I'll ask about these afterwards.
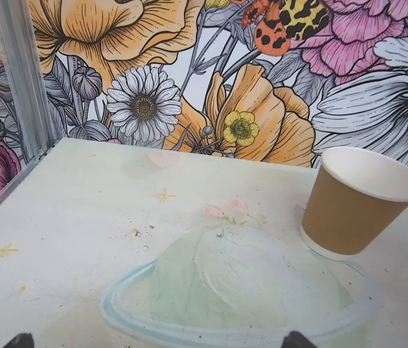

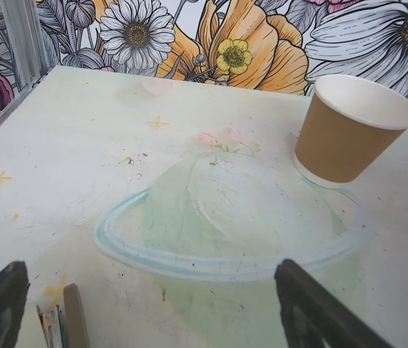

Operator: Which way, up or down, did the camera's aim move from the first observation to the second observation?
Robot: Down
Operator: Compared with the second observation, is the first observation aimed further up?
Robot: Yes
